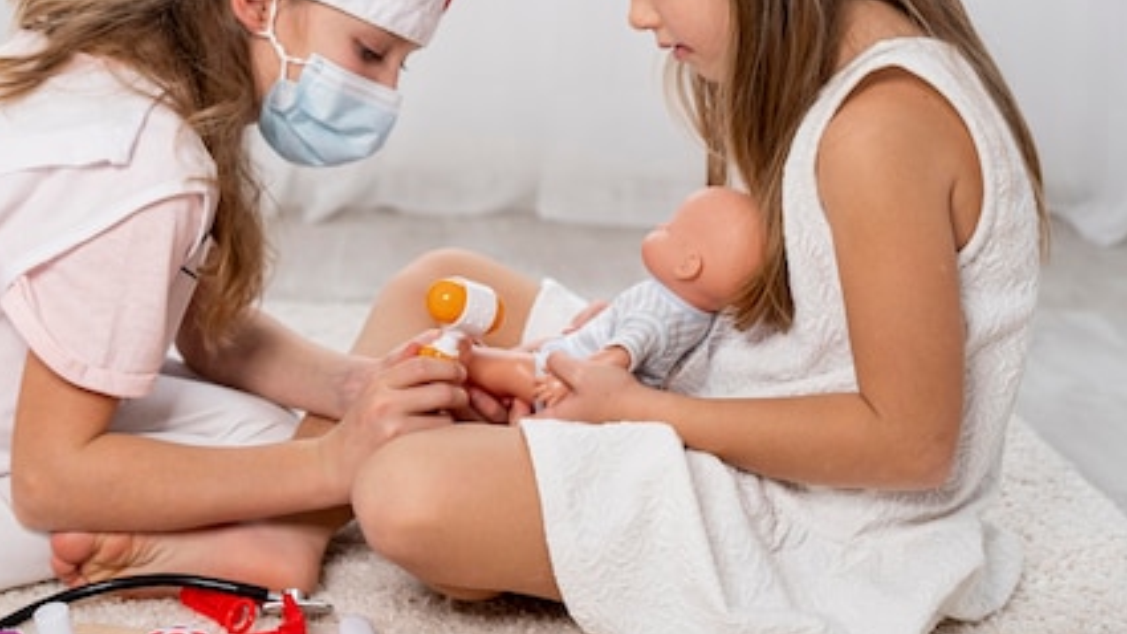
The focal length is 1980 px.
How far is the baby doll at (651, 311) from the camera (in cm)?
152.5
